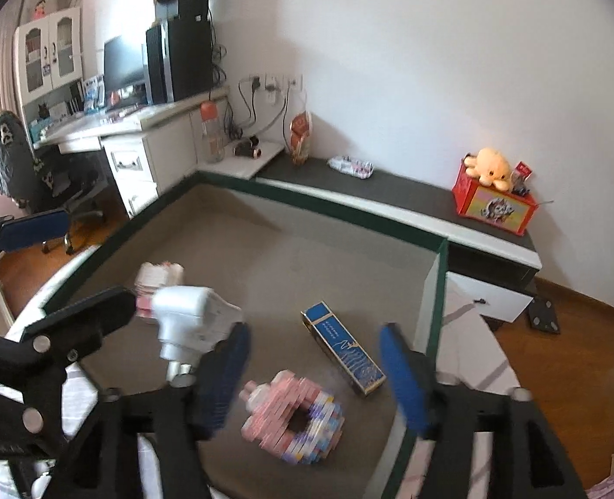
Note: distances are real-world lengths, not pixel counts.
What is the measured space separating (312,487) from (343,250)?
21.1cm

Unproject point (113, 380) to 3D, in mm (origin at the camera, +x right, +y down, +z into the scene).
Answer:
(-155, 102, 153)

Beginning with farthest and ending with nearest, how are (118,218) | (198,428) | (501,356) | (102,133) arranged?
1. (118,218)
2. (102,133)
3. (501,356)
4. (198,428)

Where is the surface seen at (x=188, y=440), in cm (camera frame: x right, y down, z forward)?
(-3.1, 4.9, 5.1)

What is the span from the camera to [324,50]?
0.864m

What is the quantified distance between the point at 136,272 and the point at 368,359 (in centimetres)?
23.0

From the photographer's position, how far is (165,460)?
4.3cm

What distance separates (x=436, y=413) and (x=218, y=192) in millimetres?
294

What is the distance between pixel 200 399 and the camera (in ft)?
0.230

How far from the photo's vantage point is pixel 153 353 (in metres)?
0.175

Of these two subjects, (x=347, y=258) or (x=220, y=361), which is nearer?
(x=220, y=361)

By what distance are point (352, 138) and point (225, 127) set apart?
0.607m

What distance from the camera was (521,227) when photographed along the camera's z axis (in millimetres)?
825

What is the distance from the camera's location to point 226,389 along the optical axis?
85 mm

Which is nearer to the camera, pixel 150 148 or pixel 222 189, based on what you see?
pixel 222 189

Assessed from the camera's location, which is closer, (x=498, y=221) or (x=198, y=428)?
(x=198, y=428)

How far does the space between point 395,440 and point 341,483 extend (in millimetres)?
46

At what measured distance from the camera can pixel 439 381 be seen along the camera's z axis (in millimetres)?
67

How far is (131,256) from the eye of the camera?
22.7 cm

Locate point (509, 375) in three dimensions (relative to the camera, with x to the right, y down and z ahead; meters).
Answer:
(0.177, 0.108, 0.165)

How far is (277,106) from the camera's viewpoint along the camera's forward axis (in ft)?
3.540

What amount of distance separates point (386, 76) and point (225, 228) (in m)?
0.957

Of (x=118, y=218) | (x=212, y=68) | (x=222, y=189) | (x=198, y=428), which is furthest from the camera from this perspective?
(x=118, y=218)
